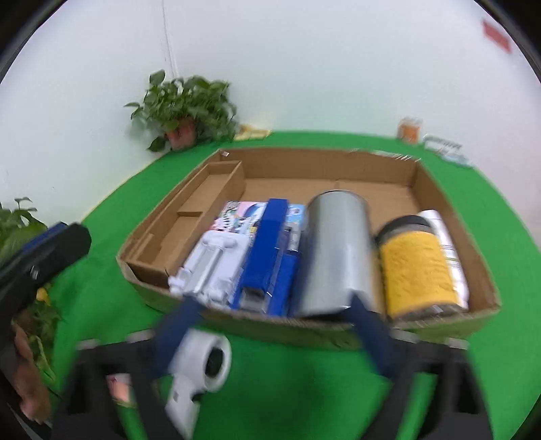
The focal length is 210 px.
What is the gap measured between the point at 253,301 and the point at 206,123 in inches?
30.96

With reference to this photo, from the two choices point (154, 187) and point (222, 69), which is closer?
point (154, 187)

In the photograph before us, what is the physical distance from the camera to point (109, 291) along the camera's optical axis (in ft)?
0.831

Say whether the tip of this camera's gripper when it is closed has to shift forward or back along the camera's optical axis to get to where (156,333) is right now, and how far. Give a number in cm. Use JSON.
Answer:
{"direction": "back", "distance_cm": 5.9}

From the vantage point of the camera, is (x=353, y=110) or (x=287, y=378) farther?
(x=353, y=110)

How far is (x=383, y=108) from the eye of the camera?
62.1 centimetres

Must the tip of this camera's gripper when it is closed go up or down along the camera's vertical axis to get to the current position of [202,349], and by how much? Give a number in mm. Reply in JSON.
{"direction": "down", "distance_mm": 53}

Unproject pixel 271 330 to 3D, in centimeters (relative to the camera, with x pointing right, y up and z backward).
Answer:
(0.0, -7.8, -15.8)

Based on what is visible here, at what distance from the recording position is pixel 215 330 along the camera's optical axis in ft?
0.670

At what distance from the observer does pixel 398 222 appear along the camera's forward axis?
185 mm

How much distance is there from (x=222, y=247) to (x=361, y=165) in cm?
31.4

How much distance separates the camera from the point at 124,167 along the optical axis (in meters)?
0.638

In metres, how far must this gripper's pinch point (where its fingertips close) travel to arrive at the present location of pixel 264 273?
0.039

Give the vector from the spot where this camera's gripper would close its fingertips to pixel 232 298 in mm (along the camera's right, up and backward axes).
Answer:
(-36, -20, -51)

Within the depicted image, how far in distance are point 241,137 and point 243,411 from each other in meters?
0.860

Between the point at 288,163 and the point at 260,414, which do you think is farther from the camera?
the point at 288,163

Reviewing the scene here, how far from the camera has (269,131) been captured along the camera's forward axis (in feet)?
2.653

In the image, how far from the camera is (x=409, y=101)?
21.90 inches

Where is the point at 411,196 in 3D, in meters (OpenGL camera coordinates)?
(0.283, 0.079, -0.348)

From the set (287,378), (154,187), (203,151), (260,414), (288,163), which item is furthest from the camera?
(203,151)

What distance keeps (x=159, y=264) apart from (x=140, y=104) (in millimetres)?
782

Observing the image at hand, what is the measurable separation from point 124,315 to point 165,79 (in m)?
0.949

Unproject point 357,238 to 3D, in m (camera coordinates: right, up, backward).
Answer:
(0.075, -0.003, -0.172)

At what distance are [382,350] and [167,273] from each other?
196mm

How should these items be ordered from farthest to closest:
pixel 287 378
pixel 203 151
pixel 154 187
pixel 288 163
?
pixel 203 151
pixel 154 187
pixel 288 163
pixel 287 378

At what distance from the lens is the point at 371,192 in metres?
0.366

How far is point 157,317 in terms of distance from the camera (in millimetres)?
220
